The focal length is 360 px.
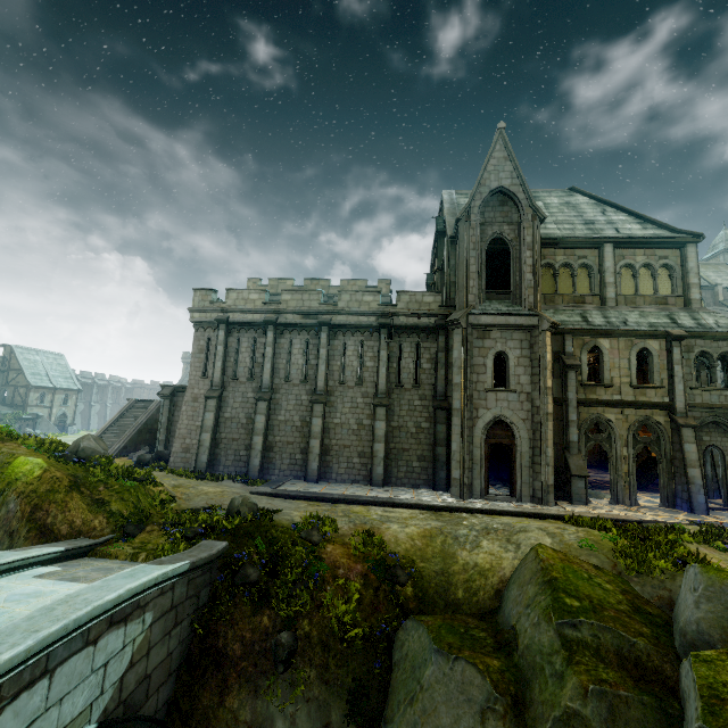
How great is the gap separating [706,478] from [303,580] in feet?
71.3

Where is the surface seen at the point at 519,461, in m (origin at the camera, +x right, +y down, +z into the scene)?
(7.28, 4.56, 17.08)

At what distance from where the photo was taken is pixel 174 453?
2083cm

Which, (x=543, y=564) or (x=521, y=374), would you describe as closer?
(x=543, y=564)

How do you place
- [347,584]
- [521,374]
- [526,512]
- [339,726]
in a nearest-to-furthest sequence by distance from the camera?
[339,726] → [347,584] → [526,512] → [521,374]

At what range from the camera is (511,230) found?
19141 millimetres

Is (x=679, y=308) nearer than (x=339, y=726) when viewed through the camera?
No

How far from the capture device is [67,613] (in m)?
5.33

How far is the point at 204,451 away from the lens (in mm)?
20062

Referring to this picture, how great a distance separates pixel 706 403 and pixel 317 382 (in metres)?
19.2

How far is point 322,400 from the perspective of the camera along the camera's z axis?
19.9 m

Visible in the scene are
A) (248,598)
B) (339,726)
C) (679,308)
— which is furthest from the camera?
(679,308)

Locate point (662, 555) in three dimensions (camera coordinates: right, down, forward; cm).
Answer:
(816, 524, 995)

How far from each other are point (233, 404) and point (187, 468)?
433 cm

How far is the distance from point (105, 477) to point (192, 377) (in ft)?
34.8

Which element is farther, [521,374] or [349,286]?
[349,286]

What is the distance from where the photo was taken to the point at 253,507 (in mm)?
11359

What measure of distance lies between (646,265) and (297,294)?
19699 millimetres

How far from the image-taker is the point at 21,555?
7.61 meters

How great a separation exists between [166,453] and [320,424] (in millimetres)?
11704

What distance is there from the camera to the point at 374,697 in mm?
8719

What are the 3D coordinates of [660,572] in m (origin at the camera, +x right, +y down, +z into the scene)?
(7.59, 5.35, 9.33)

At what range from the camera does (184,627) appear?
830cm
